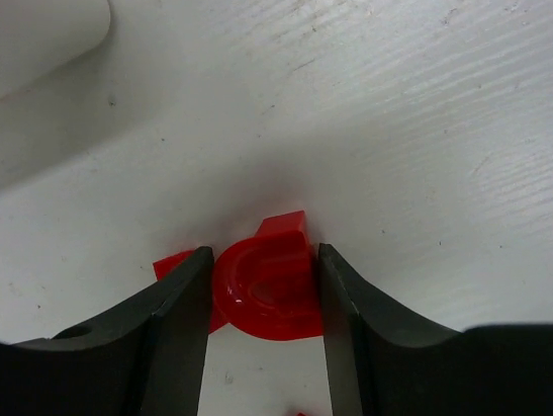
[request] Work out how far point (24,6) is from the camera's viewpoint.
[A] 0.23 m
[B] 0.09 m
[C] 0.05 m
[D] 0.14 m
[reply] B
[request] Distance from camera to point (170,214) minus distance to point (448,34): what is it?
[A] 0.07 m
[B] 0.03 m
[reply] B
[request] Looking at this photo, what's the depth of point (126,171)?
[A] 0.08 m
[B] 0.15 m
[reply] B
[request] Which has the larger distance to the camera, point (405,116) or point (11,322)?
[A] point (405,116)
[B] point (11,322)
[reply] B
[request] Where along the depth axis is point (184,67), counting from the camera?
[A] 0.14 m
[B] 0.41 m
[C] 0.20 m
[D] 0.29 m
[reply] A
[request] Could you tell me how far apart point (184,67) and point (405,116) really are?
[A] 0.13 m
[B] 0.08 m
[C] 0.05 m
[reply] B
[request] Measure how far point (126,171) and point (170,214) are from each other.
[A] 0.01 m
[B] 0.02 m
[reply] B
